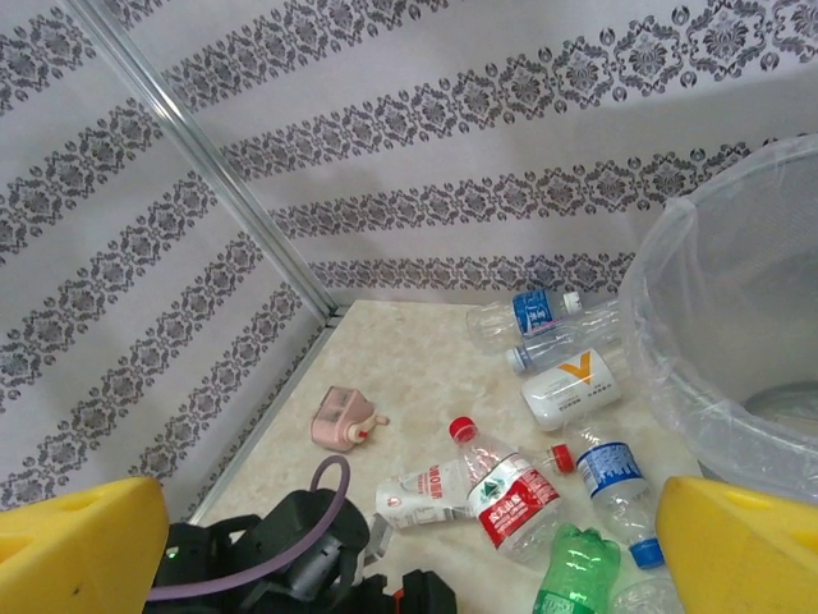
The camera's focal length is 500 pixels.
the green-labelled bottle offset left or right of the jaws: 0.158 metres to the right
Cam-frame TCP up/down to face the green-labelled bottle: Down
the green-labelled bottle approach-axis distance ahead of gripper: 0.235 metres
